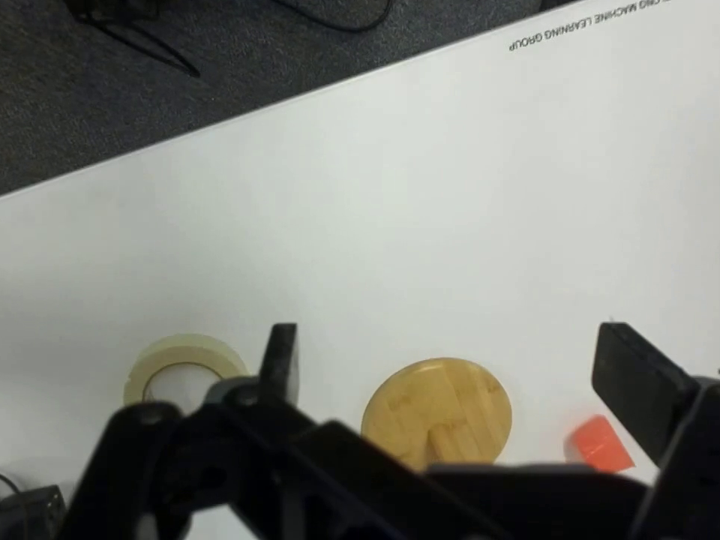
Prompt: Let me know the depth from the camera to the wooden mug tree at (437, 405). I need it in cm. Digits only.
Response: 58.3

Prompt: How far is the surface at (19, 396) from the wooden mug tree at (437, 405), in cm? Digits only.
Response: 41.5

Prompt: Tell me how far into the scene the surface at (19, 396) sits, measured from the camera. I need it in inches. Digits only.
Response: 20.3

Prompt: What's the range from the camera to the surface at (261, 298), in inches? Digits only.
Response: 20.6

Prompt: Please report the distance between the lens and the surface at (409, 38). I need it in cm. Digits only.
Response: 119.4

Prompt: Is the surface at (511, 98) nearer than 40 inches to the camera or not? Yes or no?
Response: Yes.

